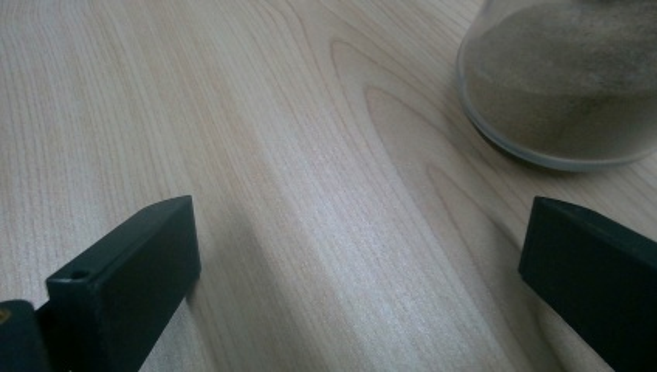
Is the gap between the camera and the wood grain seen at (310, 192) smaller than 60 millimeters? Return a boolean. False
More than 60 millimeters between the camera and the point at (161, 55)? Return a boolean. True
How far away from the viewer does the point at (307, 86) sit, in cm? 13.1 centimeters.
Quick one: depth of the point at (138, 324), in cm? 6.2 centimeters.
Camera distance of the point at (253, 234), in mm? 104 millimeters.
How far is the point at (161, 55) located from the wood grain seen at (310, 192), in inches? 3.5 inches.
